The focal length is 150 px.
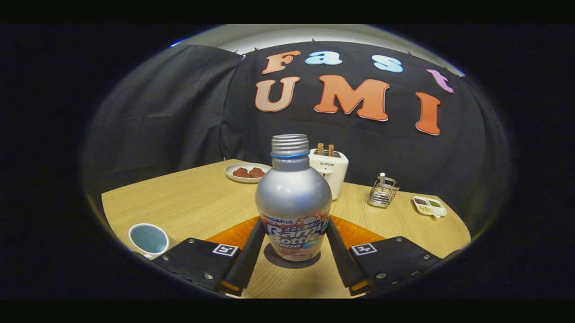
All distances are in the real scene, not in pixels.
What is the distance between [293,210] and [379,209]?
0.443 m

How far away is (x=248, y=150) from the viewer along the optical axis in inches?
38.83

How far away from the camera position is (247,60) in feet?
2.476

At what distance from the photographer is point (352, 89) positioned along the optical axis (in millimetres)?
608

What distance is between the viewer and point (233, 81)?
0.804m

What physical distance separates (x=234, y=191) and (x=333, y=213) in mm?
322

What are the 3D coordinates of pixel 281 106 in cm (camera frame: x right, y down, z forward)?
(-6.0, -41.4, 80.0)

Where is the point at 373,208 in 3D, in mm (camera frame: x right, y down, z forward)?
(267, 157, 416)

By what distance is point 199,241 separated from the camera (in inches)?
3.03

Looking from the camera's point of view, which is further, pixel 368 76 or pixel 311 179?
pixel 368 76

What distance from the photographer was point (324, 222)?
0.121 meters

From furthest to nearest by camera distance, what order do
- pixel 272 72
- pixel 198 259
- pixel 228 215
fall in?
1. pixel 272 72
2. pixel 228 215
3. pixel 198 259

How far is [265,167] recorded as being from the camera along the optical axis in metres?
0.685

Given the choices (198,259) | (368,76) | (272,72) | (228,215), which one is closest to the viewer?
(198,259)

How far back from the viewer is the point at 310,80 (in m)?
0.682

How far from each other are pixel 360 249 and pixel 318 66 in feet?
3.015

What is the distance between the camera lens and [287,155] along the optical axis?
0.103 meters

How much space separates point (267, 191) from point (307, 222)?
0.135 feet

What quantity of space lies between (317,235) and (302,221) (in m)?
0.036

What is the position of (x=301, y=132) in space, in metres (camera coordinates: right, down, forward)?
(0.051, -0.226, 0.797)

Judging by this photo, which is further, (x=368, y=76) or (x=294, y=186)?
(x=368, y=76)

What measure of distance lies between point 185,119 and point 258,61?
0.680 metres

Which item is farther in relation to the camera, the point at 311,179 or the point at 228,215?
the point at 228,215
